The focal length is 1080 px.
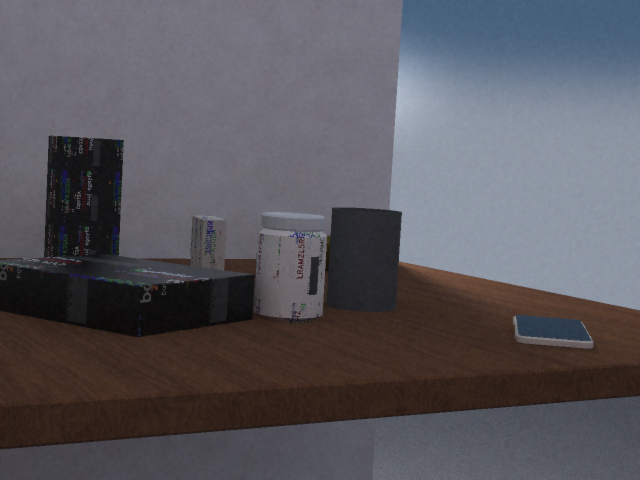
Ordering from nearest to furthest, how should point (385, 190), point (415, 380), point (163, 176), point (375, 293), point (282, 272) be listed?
point (415, 380)
point (282, 272)
point (375, 293)
point (163, 176)
point (385, 190)

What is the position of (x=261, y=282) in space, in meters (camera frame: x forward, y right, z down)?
(1.071, -0.058, 0.042)

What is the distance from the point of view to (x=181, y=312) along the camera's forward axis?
98.2 cm

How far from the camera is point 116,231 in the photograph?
4.467 ft

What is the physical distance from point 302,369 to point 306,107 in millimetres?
953

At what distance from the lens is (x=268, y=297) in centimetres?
106.4

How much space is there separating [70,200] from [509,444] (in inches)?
109.94

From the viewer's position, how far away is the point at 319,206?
177.0 centimetres

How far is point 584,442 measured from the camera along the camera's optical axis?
391.4cm

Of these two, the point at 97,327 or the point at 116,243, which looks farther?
the point at 116,243

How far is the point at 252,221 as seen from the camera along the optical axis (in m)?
1.712

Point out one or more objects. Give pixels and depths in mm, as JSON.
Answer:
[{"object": "box", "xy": [83, 196], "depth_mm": 1334}]

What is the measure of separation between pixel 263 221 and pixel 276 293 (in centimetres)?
7.4

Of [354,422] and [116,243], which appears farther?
[354,422]

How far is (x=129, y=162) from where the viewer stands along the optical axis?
5.254ft

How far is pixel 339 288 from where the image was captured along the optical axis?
1.186 metres

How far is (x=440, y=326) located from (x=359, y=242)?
137 millimetres

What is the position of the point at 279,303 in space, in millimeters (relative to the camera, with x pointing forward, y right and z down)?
(1060, -40, 62)
